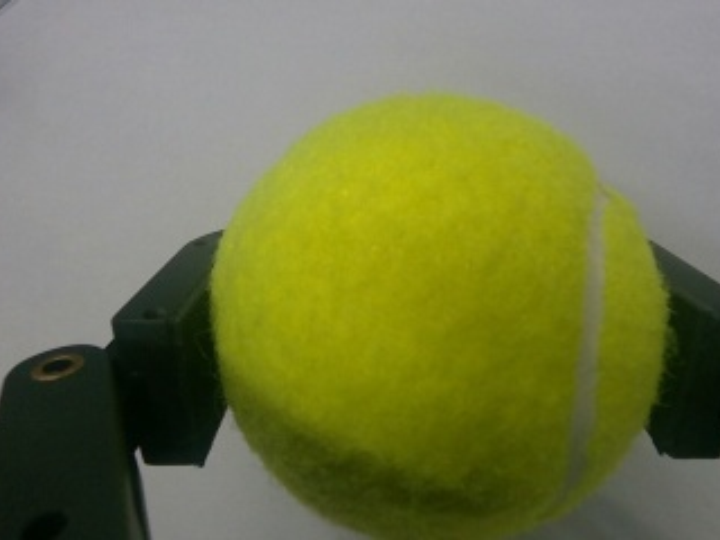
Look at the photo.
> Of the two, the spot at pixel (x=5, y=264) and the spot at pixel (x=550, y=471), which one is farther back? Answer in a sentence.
The farther one is the spot at pixel (x=5, y=264).
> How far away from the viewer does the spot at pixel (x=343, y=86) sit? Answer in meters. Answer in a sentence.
It's 0.201 meters away.
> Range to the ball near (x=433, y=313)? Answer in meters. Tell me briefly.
Looks like 0.058 meters.
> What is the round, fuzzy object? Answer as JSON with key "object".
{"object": "tennis ball"}
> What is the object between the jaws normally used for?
It is normally hit with a racket in a game of tennis.
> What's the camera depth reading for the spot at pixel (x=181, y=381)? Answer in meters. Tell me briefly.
0.074 meters or so.
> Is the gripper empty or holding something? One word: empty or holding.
Holding
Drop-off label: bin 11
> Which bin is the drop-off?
Bin 11
